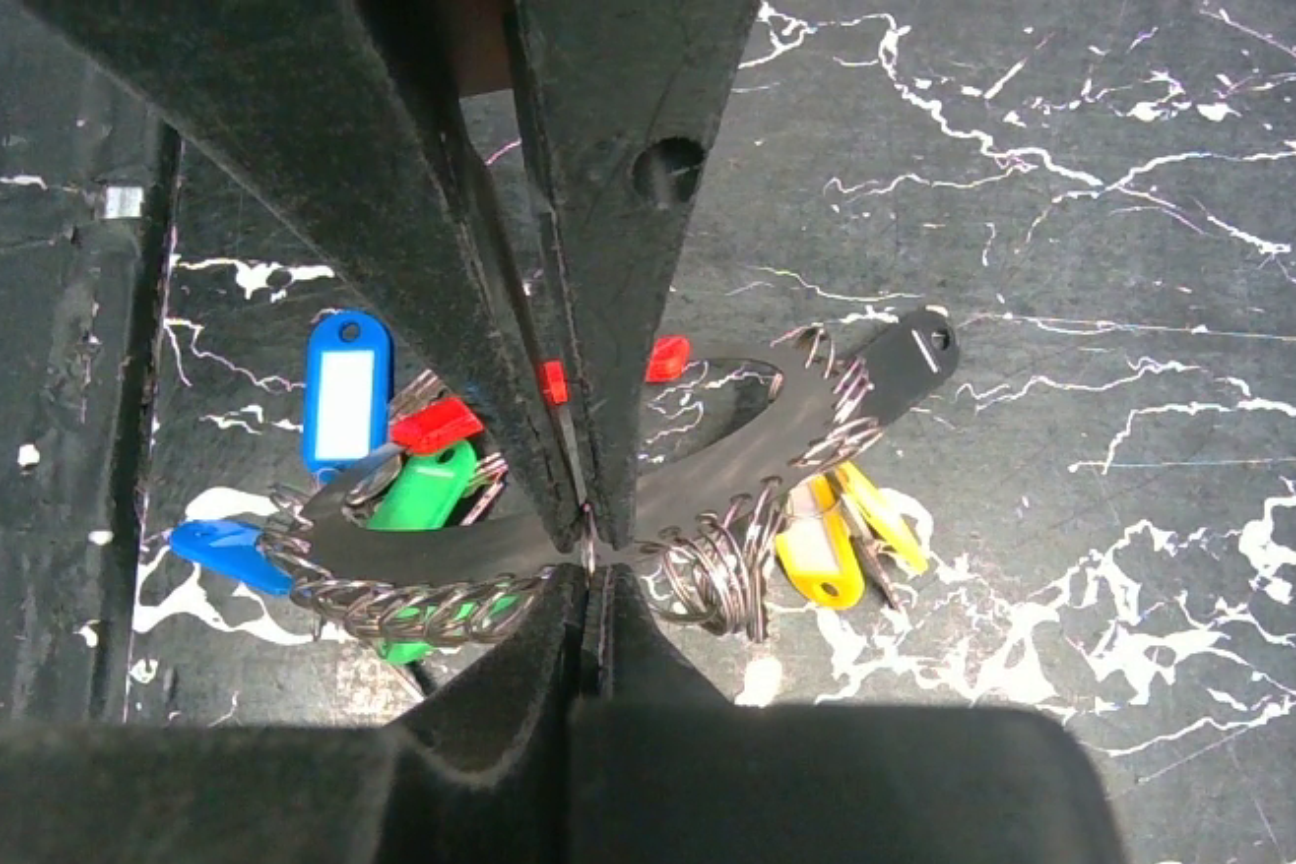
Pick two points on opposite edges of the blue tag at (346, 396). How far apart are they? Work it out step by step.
Actual size ≈ 2.2 cm
Endpoints: (307, 394), (387, 399)
Size in the image = √((387 − 307)² + (399 − 394)²) = 80 px
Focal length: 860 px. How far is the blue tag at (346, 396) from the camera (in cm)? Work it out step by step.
Distance from the camera = focal length × actual size / size in the image = 860 × 2.2 / 80 = 23.7 cm
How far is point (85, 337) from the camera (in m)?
0.233
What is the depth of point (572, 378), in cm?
11.6
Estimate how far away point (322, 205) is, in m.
0.082
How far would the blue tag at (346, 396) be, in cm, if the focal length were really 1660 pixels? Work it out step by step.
Distance from the camera = focal length × actual size / size in the image = 1660 × 2.2 / 80 = 45.7 cm
